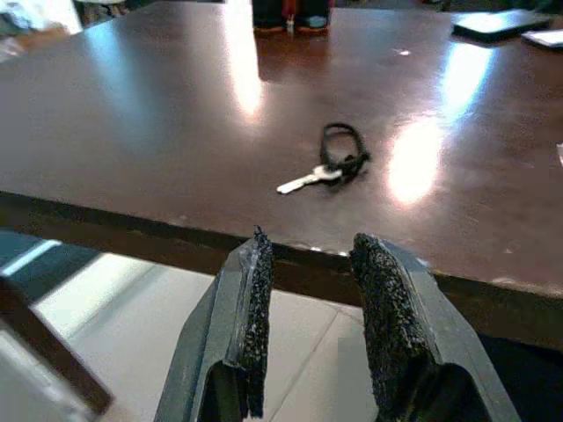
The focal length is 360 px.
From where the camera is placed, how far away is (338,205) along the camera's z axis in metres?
0.239

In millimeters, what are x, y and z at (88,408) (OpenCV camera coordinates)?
(-415, 426, 766)

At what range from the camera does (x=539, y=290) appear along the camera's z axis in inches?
7.19

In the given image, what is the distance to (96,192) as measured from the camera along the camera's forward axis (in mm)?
251

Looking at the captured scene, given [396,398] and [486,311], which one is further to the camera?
[486,311]

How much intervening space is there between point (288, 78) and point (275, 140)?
15.9 centimetres

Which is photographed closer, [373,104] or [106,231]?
[106,231]

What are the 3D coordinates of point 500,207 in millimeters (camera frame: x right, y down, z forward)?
(144, -1, 236)

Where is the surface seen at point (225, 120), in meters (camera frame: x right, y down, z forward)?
(-0.054, -0.084, 0.340)

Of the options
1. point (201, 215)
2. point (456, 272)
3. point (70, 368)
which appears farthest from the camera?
point (70, 368)

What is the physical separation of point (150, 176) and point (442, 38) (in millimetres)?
534

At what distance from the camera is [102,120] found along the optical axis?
34.4 centimetres

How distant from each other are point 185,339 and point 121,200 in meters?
0.194

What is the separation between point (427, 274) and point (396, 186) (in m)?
0.175

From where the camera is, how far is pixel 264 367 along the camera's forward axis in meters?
0.076

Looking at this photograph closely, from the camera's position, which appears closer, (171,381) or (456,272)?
(171,381)

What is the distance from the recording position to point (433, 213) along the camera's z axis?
0.231 m

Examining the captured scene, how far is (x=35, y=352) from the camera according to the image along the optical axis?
0.618 metres

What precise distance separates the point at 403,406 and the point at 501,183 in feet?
0.757

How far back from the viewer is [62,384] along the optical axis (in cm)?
69.9

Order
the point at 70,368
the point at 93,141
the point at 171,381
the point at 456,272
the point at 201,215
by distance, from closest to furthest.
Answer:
1. the point at 171,381
2. the point at 456,272
3. the point at 201,215
4. the point at 93,141
5. the point at 70,368

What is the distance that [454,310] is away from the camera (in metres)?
0.079

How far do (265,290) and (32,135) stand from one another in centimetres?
32.9
